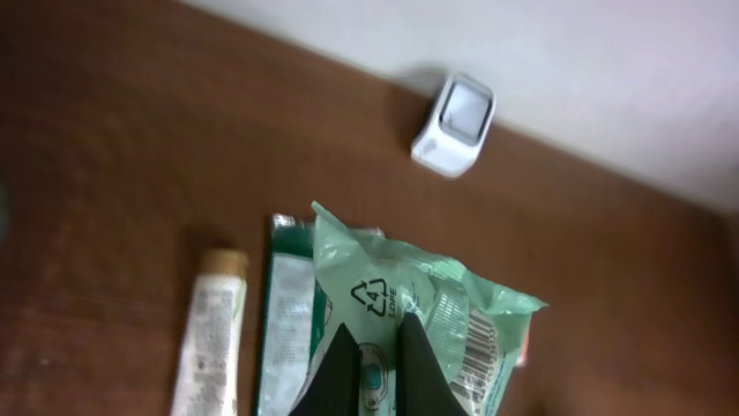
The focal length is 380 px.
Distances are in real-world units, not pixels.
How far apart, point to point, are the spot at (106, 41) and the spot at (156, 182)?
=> approx. 192 mm
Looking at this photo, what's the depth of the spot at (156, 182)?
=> approx. 422 mm
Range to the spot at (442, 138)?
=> approx. 535 mm
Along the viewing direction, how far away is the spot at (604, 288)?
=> approx. 664 mm
